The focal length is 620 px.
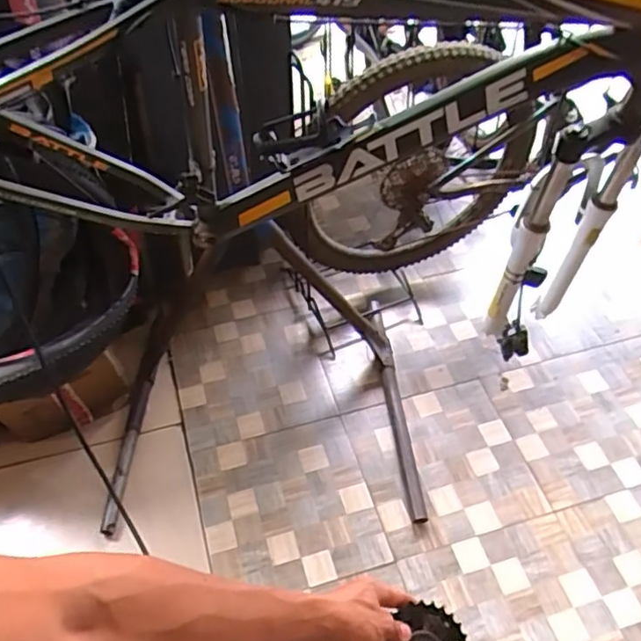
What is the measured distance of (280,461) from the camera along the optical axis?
5.049ft

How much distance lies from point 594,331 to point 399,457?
0.734m

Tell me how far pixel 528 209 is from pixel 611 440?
0.930m

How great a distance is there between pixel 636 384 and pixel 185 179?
1396mm

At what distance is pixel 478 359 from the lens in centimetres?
175.4

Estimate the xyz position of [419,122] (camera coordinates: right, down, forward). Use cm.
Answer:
(12.6, -25.1, 78.6)

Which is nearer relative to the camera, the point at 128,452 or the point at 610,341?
the point at 128,452

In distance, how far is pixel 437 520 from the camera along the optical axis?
1.451 m

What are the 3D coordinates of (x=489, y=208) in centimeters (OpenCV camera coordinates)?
(49.0, -32.4, 179.7)

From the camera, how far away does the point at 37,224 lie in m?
1.349

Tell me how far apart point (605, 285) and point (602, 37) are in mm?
1416

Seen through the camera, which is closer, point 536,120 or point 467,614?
point 467,614

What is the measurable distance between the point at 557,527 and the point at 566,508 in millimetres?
56

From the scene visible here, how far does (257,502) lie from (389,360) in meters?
0.515

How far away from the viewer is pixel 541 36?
685 mm

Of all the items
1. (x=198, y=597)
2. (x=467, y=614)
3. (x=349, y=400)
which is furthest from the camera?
(x=349, y=400)

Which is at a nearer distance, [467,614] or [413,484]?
[467,614]

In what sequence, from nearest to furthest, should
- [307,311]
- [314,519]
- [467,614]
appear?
1. [467,614]
2. [314,519]
3. [307,311]

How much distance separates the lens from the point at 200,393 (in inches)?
66.02

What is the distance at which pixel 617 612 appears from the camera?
1319 mm

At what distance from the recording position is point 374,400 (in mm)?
1658

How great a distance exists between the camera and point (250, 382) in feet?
5.568

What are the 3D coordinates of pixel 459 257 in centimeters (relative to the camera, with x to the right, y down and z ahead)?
(46.9, -21.4, 209.0)
